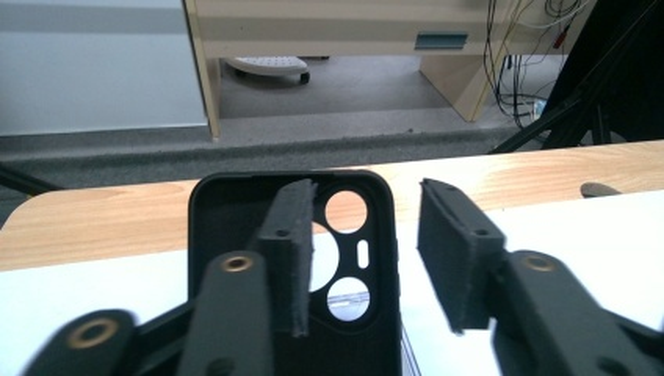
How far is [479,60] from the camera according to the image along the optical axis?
150.8 cm

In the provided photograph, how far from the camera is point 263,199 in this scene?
0.404 feet

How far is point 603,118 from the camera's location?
1.221 metres

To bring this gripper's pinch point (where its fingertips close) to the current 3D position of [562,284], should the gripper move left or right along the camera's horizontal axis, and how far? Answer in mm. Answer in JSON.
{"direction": "right", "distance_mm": 32}

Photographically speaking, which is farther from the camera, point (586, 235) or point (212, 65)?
point (212, 65)

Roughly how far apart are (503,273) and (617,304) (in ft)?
0.801

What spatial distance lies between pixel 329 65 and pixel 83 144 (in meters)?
1.299

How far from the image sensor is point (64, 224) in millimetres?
272

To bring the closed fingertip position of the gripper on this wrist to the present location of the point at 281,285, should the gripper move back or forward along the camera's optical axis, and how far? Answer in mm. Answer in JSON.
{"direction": "back", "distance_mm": 37}

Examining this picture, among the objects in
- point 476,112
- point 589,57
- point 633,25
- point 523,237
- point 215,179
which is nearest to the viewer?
point 215,179

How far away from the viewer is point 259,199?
0.124 m

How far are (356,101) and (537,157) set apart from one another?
4.518ft

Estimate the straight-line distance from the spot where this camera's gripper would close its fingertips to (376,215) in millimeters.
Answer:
26

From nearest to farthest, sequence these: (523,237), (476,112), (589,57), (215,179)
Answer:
(215,179) < (523,237) < (589,57) < (476,112)

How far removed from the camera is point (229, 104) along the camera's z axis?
62.97 inches

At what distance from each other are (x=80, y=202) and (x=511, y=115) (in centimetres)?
182.4

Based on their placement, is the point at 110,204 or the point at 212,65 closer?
the point at 110,204

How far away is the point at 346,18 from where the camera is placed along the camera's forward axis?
3.945 feet

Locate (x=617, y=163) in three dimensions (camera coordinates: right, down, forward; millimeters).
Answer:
(342, -28, 402)

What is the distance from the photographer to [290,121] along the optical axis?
1535 mm

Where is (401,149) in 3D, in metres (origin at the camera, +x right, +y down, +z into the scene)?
(0.299, -0.160, 1.453)

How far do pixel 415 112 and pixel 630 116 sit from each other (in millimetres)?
816

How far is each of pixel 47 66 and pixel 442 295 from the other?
55.47 inches

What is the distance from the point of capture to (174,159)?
50.95 inches

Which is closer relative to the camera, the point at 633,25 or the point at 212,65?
the point at 633,25

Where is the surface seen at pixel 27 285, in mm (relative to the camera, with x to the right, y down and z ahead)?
(-193, 63, 213)

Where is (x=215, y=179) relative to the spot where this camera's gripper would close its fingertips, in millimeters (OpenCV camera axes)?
(-55, -10, 16)
